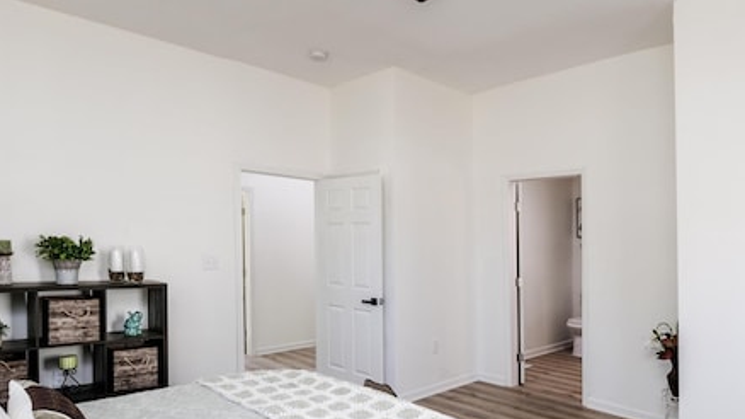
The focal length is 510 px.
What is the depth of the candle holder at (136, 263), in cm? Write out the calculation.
Opposite edges: (135, 249), (135, 282)
True span ≈ 23.1 cm
Span in the image = 282 - 249 = 33 px
Distance = focal length · true span / span in the image = 510 · 23.1 / 33 = 357.0 cm
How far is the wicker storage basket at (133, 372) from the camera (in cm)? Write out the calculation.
Opposite edges: (112, 369), (159, 369)
True span ≈ 30.7 cm
Span in the image = 159 - 112 = 47 px
Distance = focal length · true span / span in the image = 510 · 30.7 / 47 = 333.1 cm
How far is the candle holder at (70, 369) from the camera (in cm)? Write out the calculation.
Opposite edges: (67, 354), (70, 387)
True span ≈ 21.0 cm
Span in the image = √((70 - 67)² + (387 - 354)²) = 33 px
Distance = focal length · true span / span in the image = 510 · 21.0 / 33 = 324.5 cm
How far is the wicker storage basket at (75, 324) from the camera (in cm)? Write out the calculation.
Opposite edges: (44, 321), (102, 321)
True span ≈ 35.2 cm
Span in the image = 102 - 44 = 58 px
Distance = focal length · true span / span in the image = 510 · 35.2 / 58 = 309.5 cm
